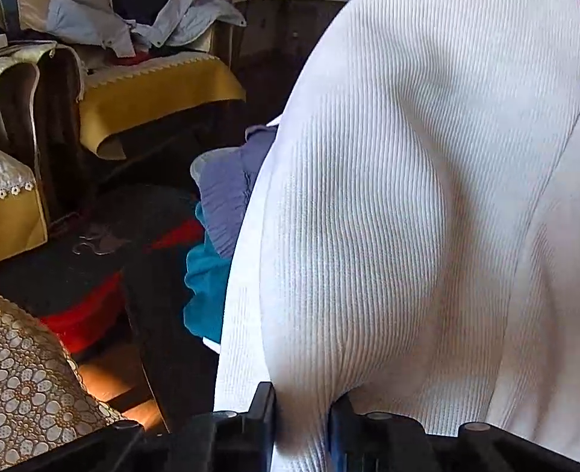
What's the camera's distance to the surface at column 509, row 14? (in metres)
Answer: Roughly 0.162 metres.
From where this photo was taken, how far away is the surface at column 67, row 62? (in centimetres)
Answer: Roughly 93.8 centimetres from the viewpoint.
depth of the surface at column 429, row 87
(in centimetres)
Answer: Somewhere near 16.3 centimetres.
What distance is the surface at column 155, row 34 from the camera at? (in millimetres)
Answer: I'd say 1376 millimetres.
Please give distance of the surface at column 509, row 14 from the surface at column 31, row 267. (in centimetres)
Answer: That's roughly 101.7 centimetres.
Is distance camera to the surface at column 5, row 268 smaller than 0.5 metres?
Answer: no
